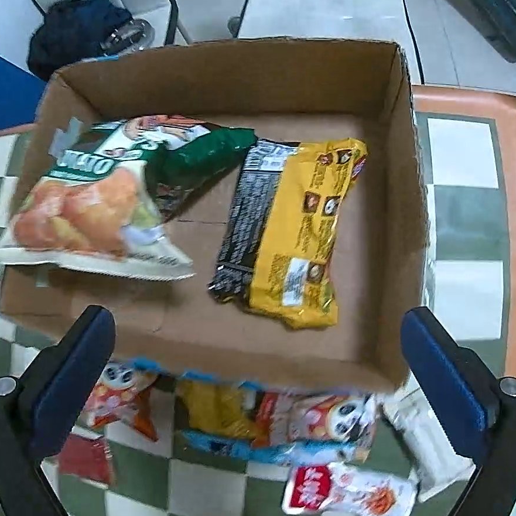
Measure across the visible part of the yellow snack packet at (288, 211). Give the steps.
True size ~ 14.9 cm
Endpoints: (270, 315), (301, 143)
Apparent size = sqrt((301 - 270)**2 + (315 - 143)**2) = 175 px
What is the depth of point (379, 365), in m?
0.26
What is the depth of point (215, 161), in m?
0.31
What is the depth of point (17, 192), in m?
0.28
